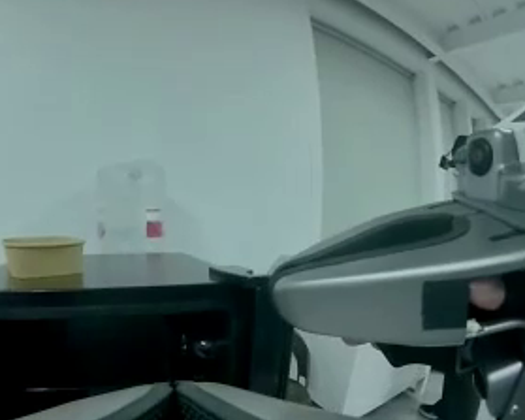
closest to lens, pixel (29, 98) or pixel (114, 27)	Pixel (29, 98)
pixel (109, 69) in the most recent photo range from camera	105 centimetres
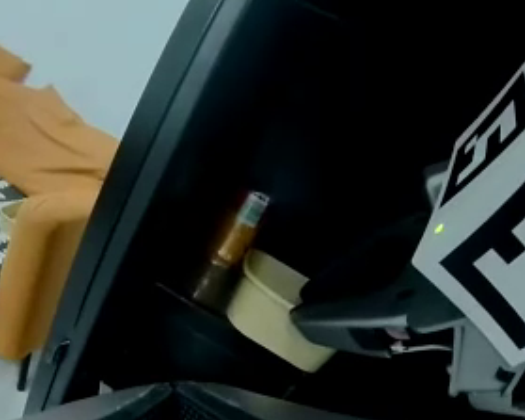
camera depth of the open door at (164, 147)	16 centimetres
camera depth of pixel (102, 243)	16 centimetres
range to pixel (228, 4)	16 centimetres
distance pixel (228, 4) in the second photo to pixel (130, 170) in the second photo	12 centimetres
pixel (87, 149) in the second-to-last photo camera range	99 centimetres
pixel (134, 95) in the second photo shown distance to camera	89 centimetres
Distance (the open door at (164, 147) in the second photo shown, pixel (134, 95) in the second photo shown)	90 centimetres
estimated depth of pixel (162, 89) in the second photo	16 centimetres
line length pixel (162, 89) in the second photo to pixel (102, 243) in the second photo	10 centimetres
